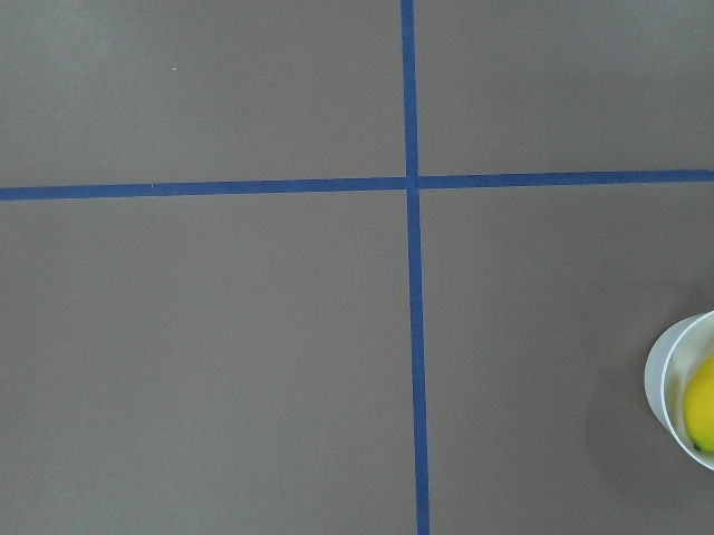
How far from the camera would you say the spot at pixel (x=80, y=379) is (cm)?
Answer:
41.2 centimetres
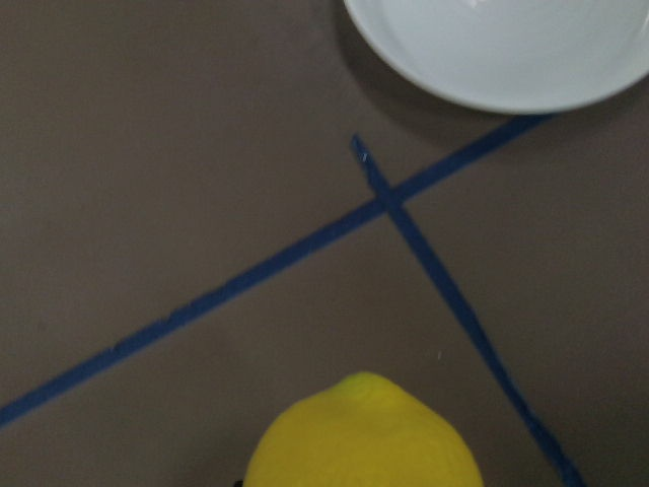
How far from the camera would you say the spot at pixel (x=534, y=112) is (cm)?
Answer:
24.8 centimetres
